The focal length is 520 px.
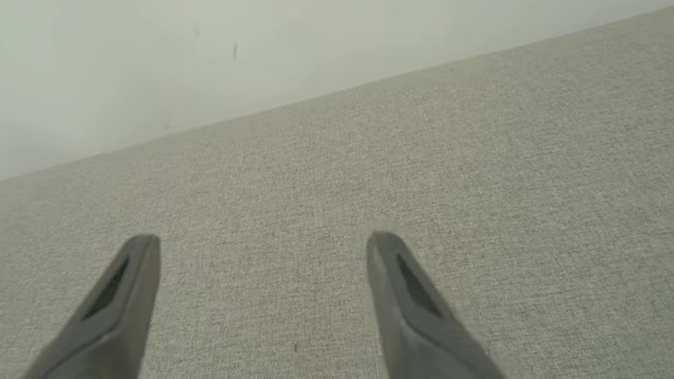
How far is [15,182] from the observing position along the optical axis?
17.75 inches

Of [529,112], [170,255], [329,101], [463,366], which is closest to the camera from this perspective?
[463,366]

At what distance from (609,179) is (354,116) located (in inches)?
6.76

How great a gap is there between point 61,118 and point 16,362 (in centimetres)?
43.0

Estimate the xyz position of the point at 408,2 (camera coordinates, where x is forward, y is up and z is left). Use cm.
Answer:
(55.2, 19.5, -7.3)

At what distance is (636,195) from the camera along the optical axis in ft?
0.850

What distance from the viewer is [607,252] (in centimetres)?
23.6

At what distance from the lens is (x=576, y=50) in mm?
393

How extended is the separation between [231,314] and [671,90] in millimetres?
280

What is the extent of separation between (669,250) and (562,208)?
4.7 centimetres

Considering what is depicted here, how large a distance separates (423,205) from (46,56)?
1.630ft

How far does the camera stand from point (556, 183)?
0.276 meters

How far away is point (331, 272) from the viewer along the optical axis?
0.258 m

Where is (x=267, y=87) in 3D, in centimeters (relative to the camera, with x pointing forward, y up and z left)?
(59.9, 11.9, 8.2)

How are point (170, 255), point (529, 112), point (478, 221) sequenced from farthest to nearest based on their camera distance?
1. point (529, 112)
2. point (170, 255)
3. point (478, 221)

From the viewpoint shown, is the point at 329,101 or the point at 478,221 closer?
the point at 478,221

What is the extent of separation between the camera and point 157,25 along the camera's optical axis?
0.550 metres

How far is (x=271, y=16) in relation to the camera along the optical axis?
551 millimetres

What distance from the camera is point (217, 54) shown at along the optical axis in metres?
0.573

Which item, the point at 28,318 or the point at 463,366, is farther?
the point at 28,318

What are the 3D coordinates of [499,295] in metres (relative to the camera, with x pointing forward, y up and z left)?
(0.230, -0.045, -0.069)

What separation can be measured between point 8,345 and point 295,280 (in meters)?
0.166

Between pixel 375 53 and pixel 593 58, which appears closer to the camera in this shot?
pixel 593 58
